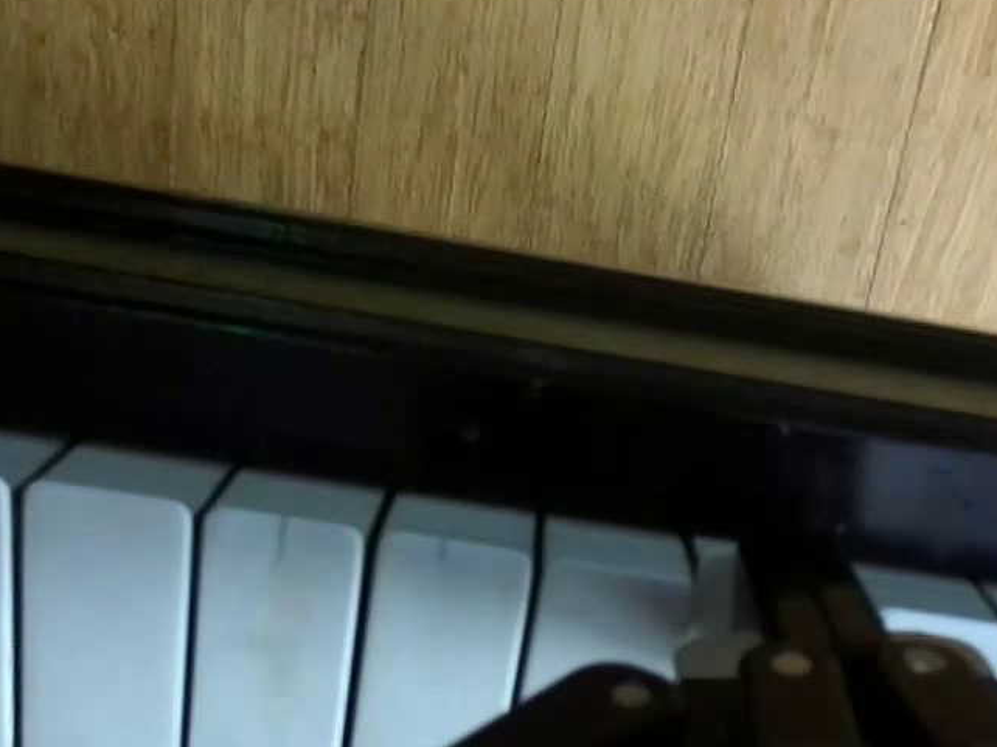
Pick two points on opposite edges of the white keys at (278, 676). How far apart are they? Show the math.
Real size ≈ 2.2 cm
Endpoints: (194, 664), (348, 687)
Size in pixels = √((348 − 194)² + (687 − 664)²) = 156 px
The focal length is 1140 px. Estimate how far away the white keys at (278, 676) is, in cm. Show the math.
Distance from the camera = focal length × real size ÷ size in pixels = 1140 × 2.2 ÷ 156 = 16.1 cm
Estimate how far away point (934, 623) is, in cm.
16.4
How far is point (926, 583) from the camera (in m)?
0.18
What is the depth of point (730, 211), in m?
0.92
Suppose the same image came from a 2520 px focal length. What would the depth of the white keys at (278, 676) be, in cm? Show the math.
Distance from the camera = focal length × real size ÷ size in pixels = 2520 × 2.2 ÷ 156 = 35.5 cm
